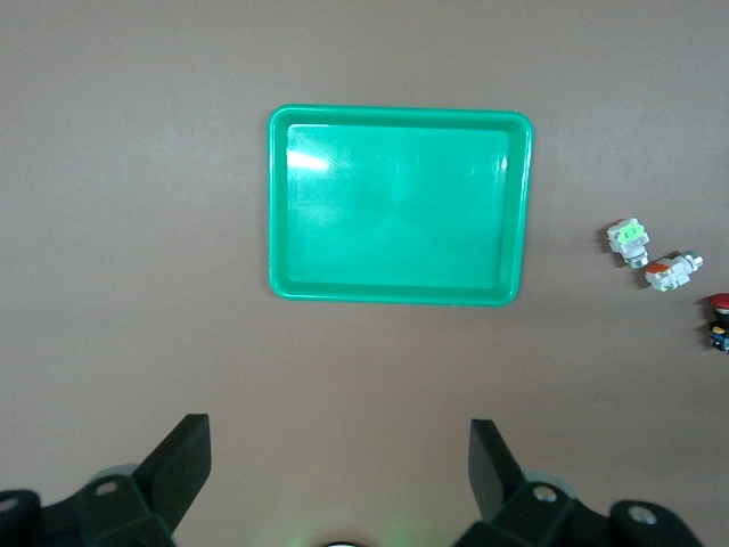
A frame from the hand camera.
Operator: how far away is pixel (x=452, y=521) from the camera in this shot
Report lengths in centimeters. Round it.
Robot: 69 centimeters.
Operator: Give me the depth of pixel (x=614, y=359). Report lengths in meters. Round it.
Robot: 0.64 meters.
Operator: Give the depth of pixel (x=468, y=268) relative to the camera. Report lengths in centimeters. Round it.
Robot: 61 centimeters.
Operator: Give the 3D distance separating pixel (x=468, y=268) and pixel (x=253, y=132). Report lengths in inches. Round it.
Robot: 14 inches.
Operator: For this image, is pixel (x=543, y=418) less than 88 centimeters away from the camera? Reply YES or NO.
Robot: YES.
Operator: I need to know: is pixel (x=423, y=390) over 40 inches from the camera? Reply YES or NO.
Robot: NO.
